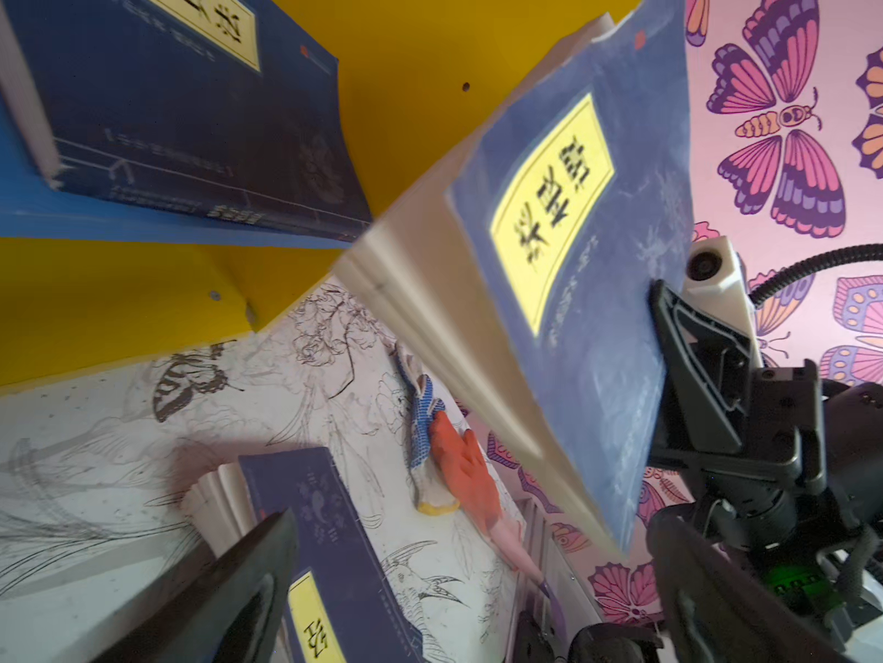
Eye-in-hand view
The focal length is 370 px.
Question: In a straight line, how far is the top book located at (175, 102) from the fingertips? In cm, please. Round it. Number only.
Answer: 20

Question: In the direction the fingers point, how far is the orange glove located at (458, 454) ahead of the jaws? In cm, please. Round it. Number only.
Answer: 30

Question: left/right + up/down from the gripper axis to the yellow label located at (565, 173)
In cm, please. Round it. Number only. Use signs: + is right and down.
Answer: [3, -7]

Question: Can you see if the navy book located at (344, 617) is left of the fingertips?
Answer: Yep

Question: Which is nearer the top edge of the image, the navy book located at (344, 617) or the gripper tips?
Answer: The gripper tips

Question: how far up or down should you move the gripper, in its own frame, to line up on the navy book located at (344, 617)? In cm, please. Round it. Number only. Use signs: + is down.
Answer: 19

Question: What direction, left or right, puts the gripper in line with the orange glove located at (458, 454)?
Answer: left

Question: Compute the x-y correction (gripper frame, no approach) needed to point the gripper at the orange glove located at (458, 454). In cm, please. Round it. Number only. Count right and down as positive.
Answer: [-1, 27]

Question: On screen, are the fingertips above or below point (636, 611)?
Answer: Above

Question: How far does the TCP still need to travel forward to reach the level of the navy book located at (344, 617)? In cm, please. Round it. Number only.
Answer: 8

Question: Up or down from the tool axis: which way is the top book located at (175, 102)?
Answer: up

